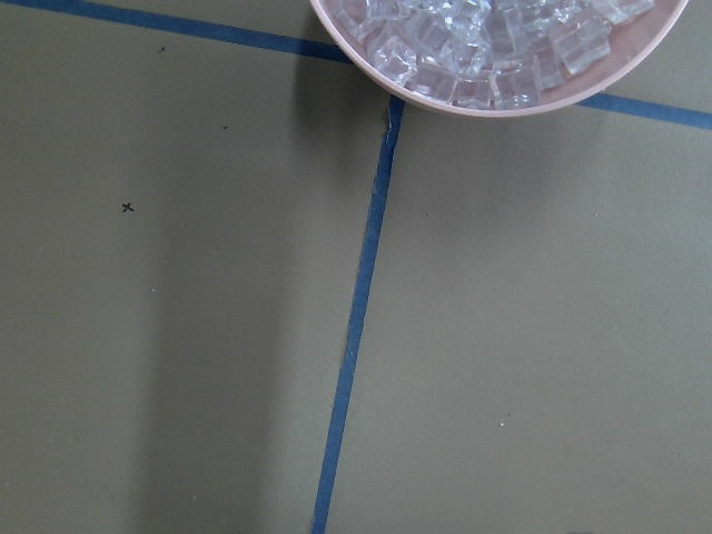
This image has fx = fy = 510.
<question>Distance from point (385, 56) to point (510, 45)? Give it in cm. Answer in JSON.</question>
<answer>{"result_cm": 7.0}</answer>
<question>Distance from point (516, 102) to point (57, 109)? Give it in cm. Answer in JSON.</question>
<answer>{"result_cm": 29.6}</answer>
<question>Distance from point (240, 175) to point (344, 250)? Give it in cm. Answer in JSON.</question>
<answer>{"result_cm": 8.6}</answer>
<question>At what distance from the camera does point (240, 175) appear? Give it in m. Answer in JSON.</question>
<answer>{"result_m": 0.347}</answer>
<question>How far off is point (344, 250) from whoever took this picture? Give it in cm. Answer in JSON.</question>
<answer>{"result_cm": 35.1}</answer>
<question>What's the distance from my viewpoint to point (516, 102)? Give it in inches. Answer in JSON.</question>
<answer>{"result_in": 11.2}</answer>
